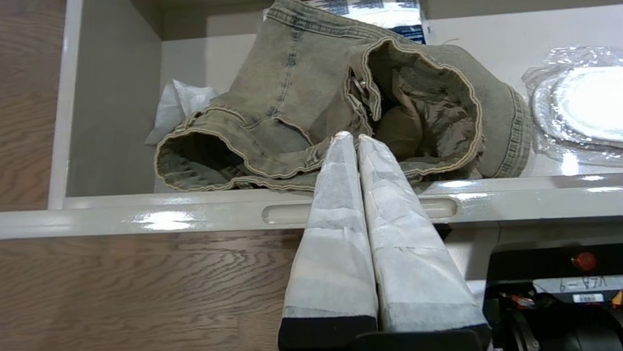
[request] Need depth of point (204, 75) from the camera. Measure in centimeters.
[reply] ~49.8 cm.
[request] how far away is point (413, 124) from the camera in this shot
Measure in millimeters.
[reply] ~292 mm.
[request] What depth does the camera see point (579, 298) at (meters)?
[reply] ~0.547 m.
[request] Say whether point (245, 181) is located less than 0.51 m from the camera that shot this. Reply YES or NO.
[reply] YES.
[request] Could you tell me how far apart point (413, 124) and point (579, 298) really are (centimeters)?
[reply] ~45.7 cm.
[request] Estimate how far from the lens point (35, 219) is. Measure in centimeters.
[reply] ~30.3 cm.
